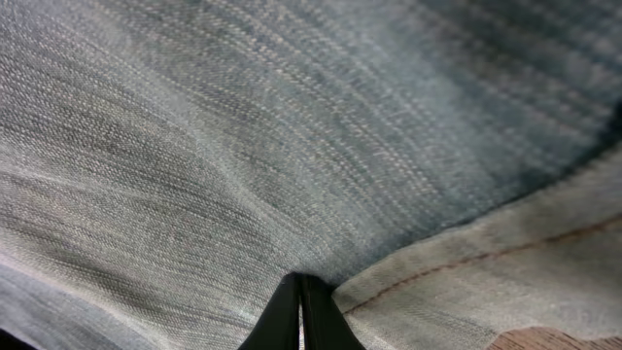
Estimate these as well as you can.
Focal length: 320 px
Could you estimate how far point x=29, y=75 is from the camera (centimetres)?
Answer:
7.6 cm
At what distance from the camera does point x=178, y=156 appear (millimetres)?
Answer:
83 mm
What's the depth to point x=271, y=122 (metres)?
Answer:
0.066 m
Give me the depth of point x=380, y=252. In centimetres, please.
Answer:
7.3 cm
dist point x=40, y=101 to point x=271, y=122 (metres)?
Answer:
0.062 m
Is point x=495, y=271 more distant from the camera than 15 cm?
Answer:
Nope
